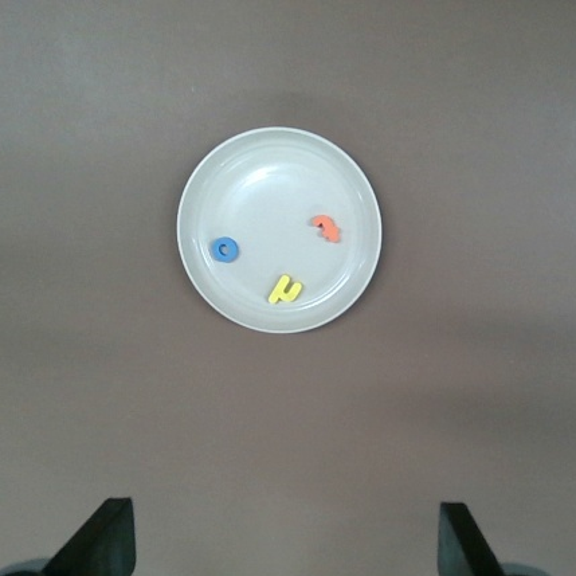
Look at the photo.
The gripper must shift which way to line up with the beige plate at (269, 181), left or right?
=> left
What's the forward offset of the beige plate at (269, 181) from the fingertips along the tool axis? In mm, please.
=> 370 millimeters
